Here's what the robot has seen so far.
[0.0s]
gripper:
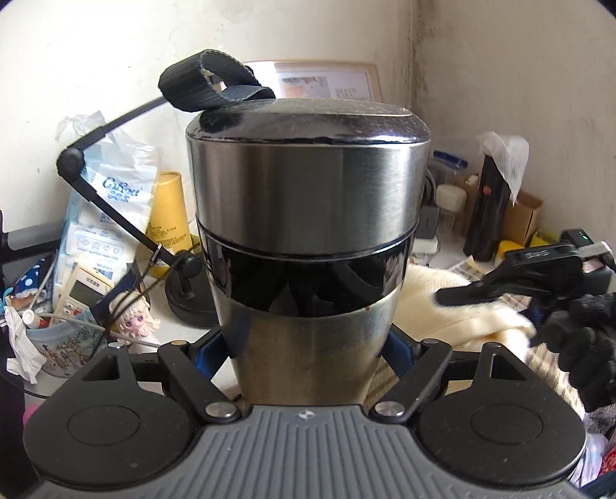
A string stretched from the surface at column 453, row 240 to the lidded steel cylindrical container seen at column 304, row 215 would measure 56.8 cm.
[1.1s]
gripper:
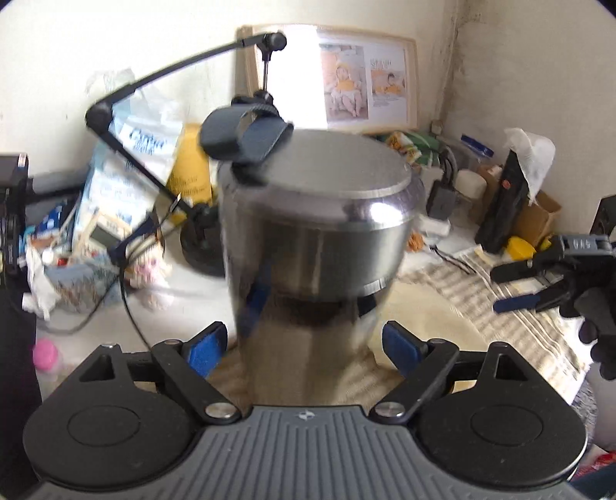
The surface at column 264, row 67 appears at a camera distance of 31.3 cm.
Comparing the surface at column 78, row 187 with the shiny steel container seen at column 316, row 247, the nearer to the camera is the shiny steel container seen at column 316, row 247.
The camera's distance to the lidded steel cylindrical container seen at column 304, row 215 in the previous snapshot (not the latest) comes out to 6.1 cm.
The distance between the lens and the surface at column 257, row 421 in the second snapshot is 5.6 cm.
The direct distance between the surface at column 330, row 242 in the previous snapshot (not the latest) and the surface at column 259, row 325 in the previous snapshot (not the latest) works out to 3.4 cm.
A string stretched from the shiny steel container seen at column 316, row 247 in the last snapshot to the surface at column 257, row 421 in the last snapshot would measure 5.0 cm.
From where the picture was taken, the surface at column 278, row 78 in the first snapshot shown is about 45.1 cm away.
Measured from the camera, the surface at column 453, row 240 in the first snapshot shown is 54.1 cm away.
